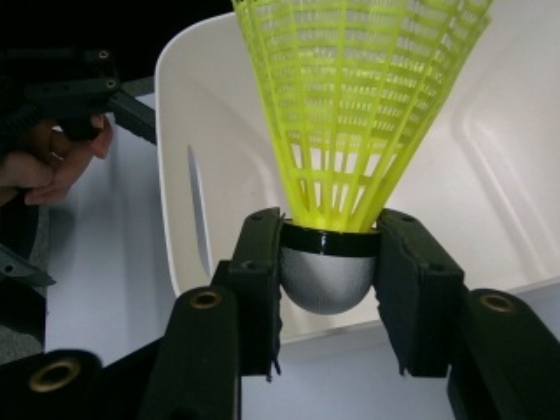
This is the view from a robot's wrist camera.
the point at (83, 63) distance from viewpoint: 8.8 in
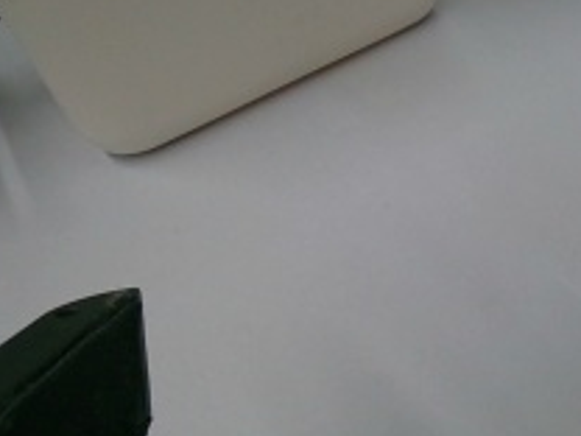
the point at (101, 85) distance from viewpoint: 12.8 in
